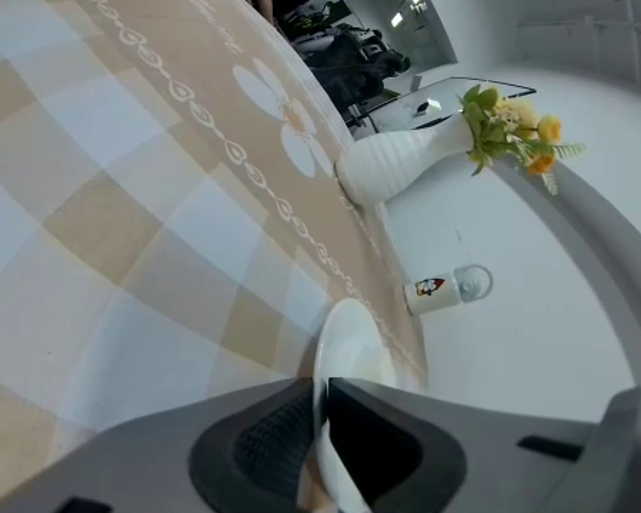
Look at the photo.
Query: Which one is more in the foreground, pixel 233,129 or pixel 221,249?
Result: pixel 221,249
Query: Which one is more in the foreground, pixel 300,362 or pixel 301,100?
Result: pixel 300,362
Query: Which one is more in the foreground, pixel 210,180 or pixel 470,96?
Result: pixel 210,180
Query: What's the depth to pixel 253,262?
Result: 0.110 m
Query: How far would I have to move to get from pixel 301,100 to pixel 300,362 in a straight line?
Result: 0.370 m
